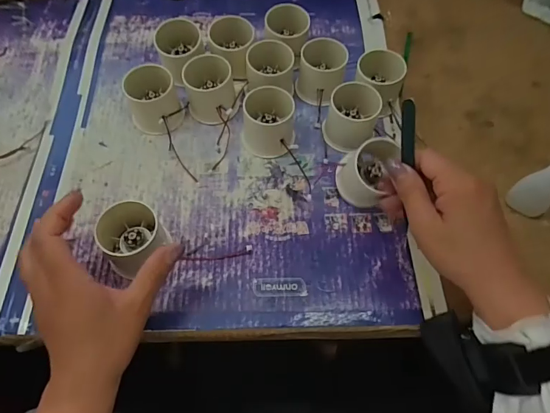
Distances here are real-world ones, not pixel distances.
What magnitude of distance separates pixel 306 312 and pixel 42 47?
44.3 centimetres

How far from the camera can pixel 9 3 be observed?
52.5 centimetres

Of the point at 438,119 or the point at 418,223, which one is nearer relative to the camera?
the point at 418,223

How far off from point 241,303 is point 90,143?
240 mm

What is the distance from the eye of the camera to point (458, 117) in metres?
0.45

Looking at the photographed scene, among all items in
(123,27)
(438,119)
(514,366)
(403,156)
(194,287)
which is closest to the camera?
(514,366)

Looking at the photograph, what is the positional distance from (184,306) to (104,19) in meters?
0.39

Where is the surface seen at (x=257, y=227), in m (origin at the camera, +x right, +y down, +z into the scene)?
(-0.017, 0.020, 0.378)

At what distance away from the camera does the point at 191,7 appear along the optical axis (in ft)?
1.71

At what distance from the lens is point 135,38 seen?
48.9 cm

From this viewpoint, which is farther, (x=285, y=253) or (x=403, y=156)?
(x=285, y=253)

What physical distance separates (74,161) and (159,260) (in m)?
0.19

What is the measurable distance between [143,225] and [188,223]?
0.04 meters

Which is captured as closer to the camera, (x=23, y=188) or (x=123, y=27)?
(x=23, y=188)

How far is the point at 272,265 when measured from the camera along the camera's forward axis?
1.185 feet

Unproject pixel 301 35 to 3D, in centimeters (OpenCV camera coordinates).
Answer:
(3.0, -19.3, 44.7)

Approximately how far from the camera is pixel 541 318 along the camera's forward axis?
0.820 ft

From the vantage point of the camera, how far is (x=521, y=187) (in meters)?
0.38

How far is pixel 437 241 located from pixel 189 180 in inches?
9.58

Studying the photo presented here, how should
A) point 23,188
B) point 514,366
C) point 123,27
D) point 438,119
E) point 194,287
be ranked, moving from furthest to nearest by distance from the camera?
1. point 123,27
2. point 438,119
3. point 23,188
4. point 194,287
5. point 514,366

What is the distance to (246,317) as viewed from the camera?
1.105ft

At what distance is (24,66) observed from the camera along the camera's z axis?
47.2cm

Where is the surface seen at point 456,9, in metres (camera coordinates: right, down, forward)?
(0.237, -0.257, 0.518)
